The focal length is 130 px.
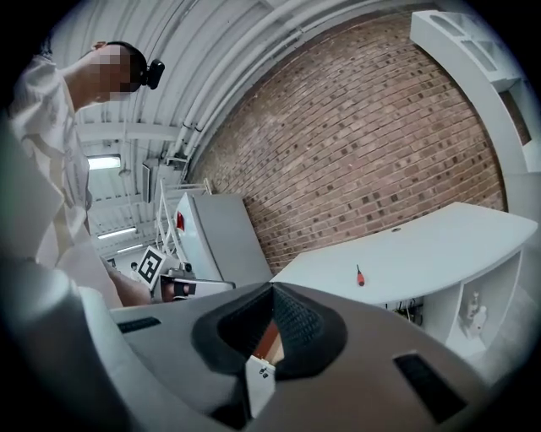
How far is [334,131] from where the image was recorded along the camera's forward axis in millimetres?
750

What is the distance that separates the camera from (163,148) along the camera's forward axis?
63.23 inches

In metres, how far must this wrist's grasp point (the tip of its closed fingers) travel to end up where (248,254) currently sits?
1.063

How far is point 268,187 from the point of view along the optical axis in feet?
3.807

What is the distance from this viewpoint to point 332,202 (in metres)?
0.866

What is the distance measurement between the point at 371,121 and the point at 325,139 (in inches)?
13.87

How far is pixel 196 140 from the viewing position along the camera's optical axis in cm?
141.4

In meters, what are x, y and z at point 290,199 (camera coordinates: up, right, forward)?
(0.168, 0.143, 1.056)

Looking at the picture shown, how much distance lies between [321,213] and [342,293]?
63.8cm

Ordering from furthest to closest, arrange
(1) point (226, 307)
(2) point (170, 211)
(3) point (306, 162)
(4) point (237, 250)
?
1. (2) point (170, 211)
2. (4) point (237, 250)
3. (3) point (306, 162)
4. (1) point (226, 307)

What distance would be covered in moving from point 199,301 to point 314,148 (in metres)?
1.050

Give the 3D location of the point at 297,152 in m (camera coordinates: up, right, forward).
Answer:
(0.539, 0.190, 0.941)

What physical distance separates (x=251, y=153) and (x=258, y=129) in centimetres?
25.5

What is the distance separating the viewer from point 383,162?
0.620 metres

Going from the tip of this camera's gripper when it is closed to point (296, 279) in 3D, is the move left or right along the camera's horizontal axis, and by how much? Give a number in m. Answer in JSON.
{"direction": "right", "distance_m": 0.130}

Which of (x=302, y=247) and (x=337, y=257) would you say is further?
(x=302, y=247)

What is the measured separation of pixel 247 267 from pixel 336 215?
0.834 meters

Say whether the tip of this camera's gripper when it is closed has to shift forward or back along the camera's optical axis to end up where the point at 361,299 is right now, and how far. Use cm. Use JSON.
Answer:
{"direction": "forward", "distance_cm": 19.9}

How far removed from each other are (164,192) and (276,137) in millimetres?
1311

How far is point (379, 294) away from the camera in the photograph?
280 millimetres

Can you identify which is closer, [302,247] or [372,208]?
[372,208]

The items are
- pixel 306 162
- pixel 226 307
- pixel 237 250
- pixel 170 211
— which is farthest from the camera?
pixel 170 211

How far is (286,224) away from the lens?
1.125 m

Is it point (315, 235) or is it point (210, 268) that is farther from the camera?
point (315, 235)

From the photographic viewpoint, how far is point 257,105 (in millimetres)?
1051

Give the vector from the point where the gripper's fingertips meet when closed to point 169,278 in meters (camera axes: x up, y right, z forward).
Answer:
(-0.054, -0.183, 0.076)

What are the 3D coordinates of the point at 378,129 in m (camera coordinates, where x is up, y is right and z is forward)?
(0.585, 0.680, 0.583)
